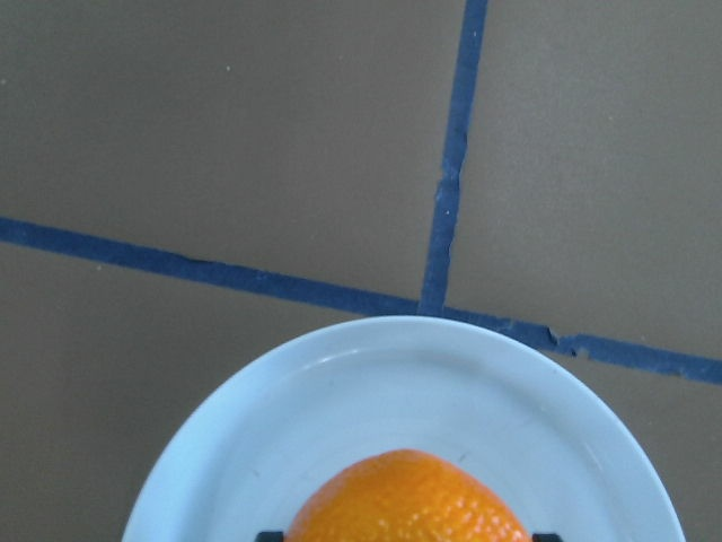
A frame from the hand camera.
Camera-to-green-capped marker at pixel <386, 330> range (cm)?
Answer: not in this picture
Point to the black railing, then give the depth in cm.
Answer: no black railing visible
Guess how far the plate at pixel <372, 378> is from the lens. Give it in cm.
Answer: 19.1
